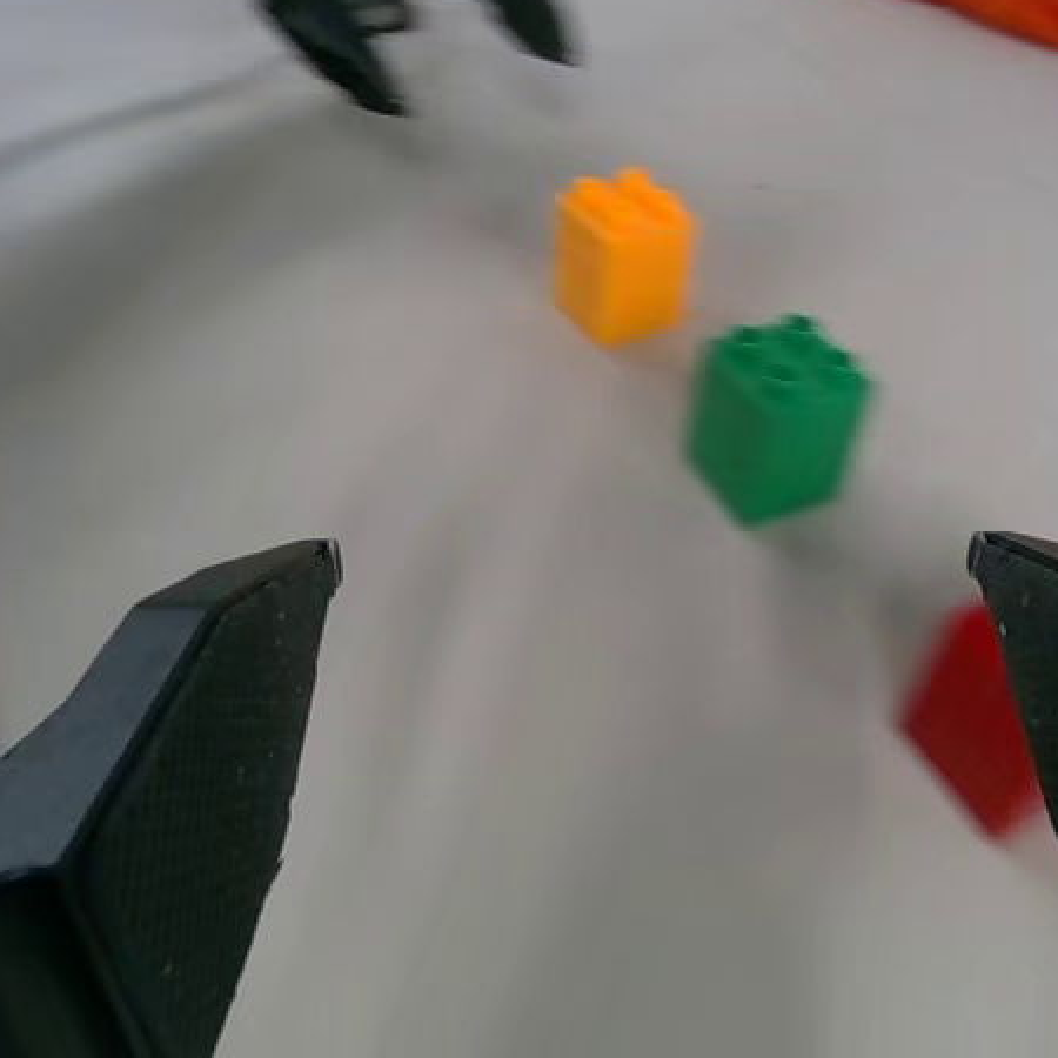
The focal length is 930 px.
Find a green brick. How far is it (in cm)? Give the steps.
Location: (779, 393)
Edges: (695, 396), (855, 444)
Size in pixels = sqrt((855 - 695)**2 + (444 - 396)**2) = 167 px
Physical size ~ 4.2 cm
Depth = focal length * physical size / size in pixels = 930 * 4.2 / 167 = 23.4 cm
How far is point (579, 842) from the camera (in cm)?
17.4
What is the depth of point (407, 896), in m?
0.163
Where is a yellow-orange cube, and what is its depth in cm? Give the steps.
Location: (626, 233)
Edges: (625, 172), (625, 339)
Size in pixels = 339 - 172 = 167 px
Physical size ~ 5.1 cm
Depth = focal length * physical size / size in pixels = 930 * 5.1 / 167 = 28.4 cm
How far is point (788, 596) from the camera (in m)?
0.221
